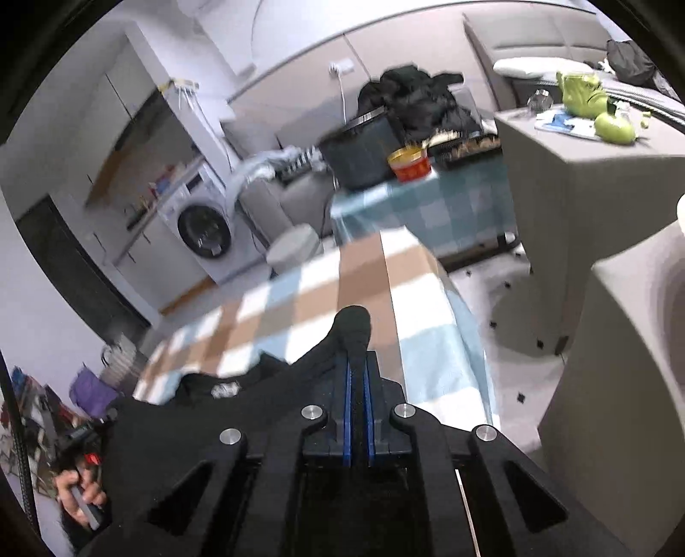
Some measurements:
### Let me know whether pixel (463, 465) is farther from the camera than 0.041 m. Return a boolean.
true

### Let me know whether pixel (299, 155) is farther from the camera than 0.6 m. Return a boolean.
true

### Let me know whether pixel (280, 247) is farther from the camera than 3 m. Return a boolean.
false

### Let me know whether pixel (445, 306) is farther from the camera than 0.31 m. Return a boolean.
false

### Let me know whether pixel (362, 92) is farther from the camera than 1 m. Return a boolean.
true

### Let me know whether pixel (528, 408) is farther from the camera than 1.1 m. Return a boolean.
false

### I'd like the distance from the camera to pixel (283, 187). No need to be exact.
around 1.5 m

